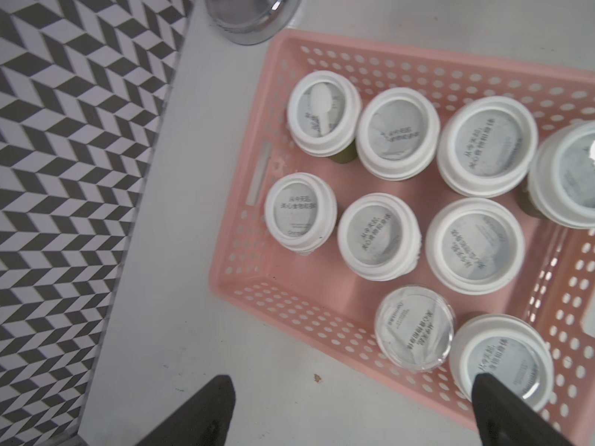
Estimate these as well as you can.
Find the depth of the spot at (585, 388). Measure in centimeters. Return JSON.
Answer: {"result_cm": 13.5}
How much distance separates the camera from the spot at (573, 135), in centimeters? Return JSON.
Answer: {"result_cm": 14.5}
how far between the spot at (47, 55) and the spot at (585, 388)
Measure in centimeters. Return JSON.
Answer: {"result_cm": 59.8}
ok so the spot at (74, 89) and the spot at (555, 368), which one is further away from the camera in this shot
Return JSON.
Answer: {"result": "spot at (74, 89)"}
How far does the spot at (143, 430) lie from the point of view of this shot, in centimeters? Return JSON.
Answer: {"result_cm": 42.7}
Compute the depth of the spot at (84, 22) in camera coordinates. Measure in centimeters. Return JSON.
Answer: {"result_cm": 36.6}
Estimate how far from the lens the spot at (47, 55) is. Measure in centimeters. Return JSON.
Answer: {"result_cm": 35.2}
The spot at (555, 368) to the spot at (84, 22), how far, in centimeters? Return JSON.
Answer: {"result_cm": 60.4}
